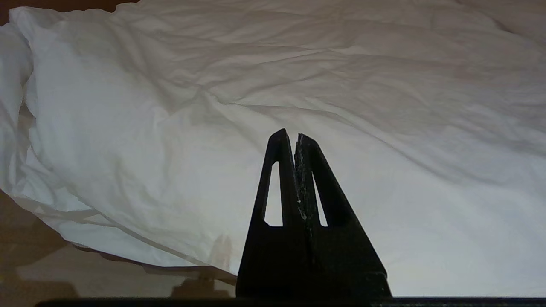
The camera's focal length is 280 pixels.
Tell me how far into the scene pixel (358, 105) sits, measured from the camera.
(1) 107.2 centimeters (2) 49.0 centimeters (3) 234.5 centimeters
2
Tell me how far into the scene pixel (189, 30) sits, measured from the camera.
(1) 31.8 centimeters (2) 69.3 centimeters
2
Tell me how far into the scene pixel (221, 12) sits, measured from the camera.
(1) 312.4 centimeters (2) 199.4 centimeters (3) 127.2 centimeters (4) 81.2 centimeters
4
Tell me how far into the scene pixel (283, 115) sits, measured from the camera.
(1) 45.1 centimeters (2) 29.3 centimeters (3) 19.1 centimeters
1
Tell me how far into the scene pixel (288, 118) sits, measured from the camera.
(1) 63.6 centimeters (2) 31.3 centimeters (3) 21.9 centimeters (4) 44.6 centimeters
4
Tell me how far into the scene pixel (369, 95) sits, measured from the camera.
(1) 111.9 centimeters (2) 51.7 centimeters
2
